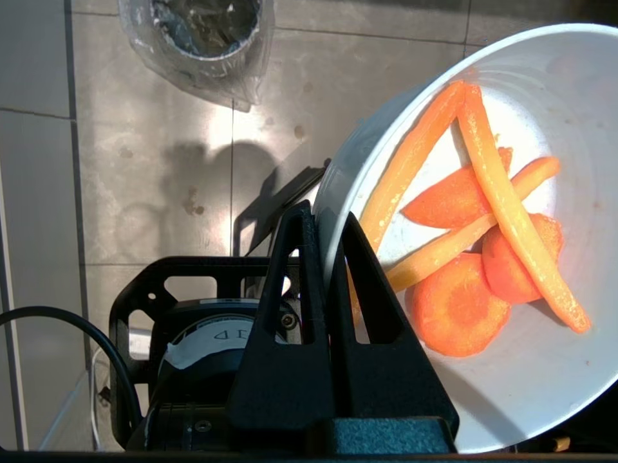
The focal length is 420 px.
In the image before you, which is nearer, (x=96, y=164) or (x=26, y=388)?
(x=26, y=388)

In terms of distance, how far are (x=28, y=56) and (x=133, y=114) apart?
0.32m

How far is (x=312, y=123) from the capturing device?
1.08m

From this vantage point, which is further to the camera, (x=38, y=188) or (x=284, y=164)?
(x=284, y=164)

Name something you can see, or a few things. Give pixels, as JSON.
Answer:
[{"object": "scraps", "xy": [461, 302]}, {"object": "dish", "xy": [609, 160]}]

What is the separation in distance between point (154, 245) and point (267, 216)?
30.4 cm

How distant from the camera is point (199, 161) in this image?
1046 mm

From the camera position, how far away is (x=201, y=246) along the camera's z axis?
1092 mm

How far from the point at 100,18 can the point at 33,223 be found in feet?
1.74

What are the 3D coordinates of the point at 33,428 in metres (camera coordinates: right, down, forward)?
(-0.489, 0.351, 0.704)

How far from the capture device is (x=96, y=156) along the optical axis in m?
0.99

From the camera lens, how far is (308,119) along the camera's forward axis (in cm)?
108.1

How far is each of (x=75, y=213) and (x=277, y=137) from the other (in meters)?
0.51

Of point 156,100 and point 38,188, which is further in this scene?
point 156,100

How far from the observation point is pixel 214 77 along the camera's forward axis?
2.516ft

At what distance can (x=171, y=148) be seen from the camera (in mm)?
1026

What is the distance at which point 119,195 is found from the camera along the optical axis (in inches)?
40.23

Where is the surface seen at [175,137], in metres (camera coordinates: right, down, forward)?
(-0.331, -0.232, 1.023)
